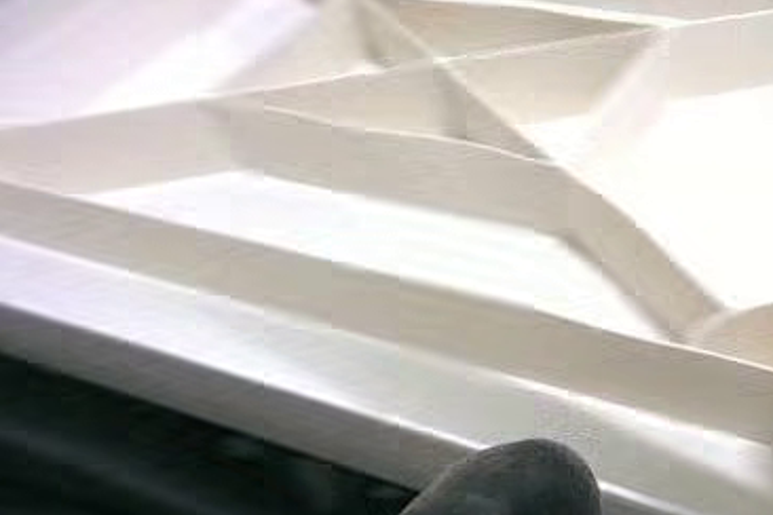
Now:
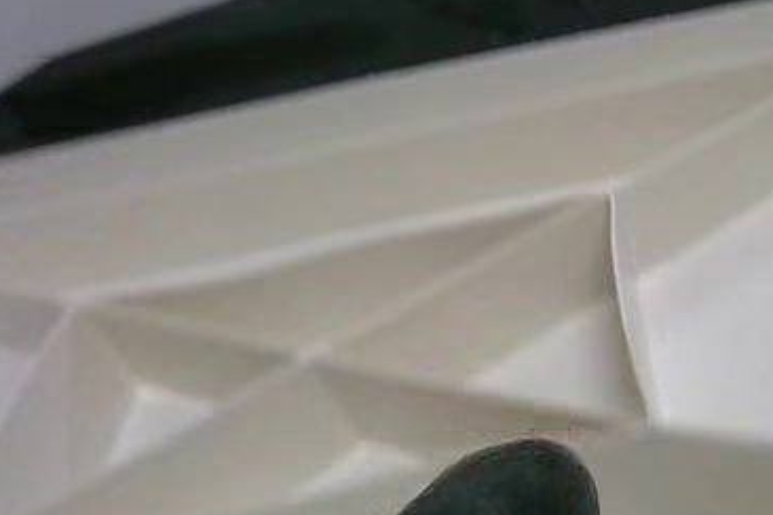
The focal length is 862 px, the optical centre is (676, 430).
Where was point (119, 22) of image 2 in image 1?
out of view
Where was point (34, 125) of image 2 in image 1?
out of view
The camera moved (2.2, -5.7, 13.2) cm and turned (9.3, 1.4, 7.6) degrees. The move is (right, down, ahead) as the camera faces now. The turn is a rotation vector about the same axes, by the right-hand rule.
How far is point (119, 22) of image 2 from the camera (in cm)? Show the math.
In image 1: out of view, so can't triangulate
Depth ≈ 38.0 cm
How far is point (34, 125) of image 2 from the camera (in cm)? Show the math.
In image 1: out of view, so can't triangulate
Depth ≈ 34.1 cm
